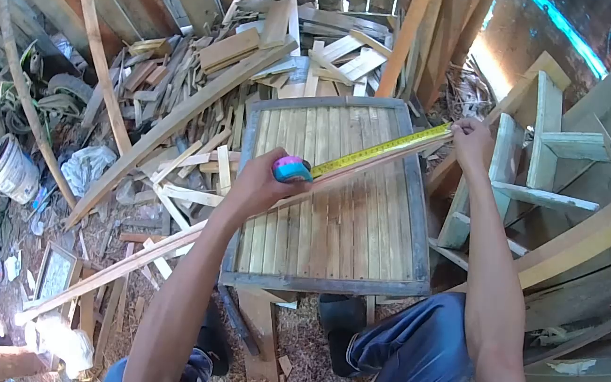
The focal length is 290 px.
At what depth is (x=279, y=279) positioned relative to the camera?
43.3cm

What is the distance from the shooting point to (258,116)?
60.4 cm

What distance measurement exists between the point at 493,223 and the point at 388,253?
7.11 inches

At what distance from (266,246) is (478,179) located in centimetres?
35.0

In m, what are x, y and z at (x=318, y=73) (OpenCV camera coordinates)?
(0.045, -0.394, 0.908)

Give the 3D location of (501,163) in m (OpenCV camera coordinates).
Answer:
(0.449, -0.075, 0.551)

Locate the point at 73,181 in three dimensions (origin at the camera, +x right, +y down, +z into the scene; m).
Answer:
(-1.128, -0.084, 1.075)

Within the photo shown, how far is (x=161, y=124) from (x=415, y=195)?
2.861 ft

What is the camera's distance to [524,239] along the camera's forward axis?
55.3 centimetres

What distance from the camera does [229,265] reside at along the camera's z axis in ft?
1.502

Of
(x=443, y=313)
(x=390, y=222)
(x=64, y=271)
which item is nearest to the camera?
(x=443, y=313)

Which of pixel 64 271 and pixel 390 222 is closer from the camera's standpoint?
pixel 390 222

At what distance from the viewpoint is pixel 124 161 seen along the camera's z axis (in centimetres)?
93.9

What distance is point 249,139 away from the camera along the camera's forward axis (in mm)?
571

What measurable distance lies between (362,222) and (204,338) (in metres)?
0.526

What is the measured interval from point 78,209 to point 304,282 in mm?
1130

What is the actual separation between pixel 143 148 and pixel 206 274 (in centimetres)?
81.9

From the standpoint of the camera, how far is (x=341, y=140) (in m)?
0.558

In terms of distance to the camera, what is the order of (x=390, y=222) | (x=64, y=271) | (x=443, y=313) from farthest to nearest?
(x=64, y=271) > (x=390, y=222) > (x=443, y=313)

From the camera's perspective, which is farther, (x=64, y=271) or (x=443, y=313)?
(x=64, y=271)

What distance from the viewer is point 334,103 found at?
596 mm

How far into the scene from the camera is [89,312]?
664 mm
